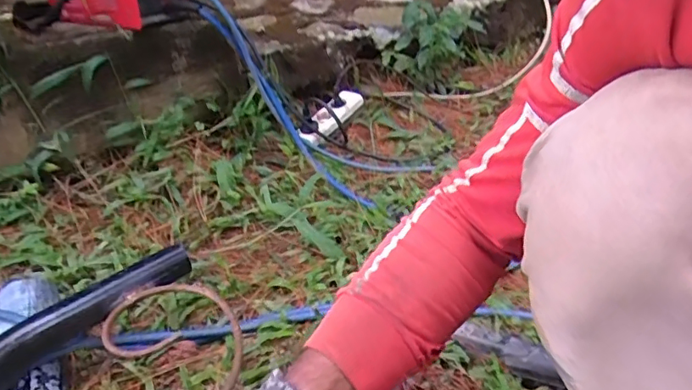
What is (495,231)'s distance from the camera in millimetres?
382

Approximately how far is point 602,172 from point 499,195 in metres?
0.131

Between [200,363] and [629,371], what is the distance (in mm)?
511

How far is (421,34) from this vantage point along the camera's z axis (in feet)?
3.835

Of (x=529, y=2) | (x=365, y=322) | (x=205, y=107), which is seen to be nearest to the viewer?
(x=365, y=322)

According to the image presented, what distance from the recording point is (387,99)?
120.2 centimetres

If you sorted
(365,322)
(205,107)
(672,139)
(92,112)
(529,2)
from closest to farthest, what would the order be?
(672,139), (365,322), (92,112), (205,107), (529,2)

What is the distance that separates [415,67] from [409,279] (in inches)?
37.39

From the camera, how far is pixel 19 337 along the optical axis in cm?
55.2

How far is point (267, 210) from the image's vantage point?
2.963 feet

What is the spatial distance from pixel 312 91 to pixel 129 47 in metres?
0.376

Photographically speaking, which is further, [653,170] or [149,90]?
[149,90]

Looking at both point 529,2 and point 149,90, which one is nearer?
point 149,90

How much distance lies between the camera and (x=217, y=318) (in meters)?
0.721

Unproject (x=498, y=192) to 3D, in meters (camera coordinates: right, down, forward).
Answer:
(0.104, -0.002, 0.371)

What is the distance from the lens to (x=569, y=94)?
307 mm

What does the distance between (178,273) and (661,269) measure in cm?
55.5

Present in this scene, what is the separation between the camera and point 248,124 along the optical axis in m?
1.056

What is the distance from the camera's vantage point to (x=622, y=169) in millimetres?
236

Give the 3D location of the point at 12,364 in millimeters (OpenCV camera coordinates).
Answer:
(-340, 173, 553)

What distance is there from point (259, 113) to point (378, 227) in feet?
1.183

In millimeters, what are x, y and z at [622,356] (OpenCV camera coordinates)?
(135, 79, 264)

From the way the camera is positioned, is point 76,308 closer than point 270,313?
Yes
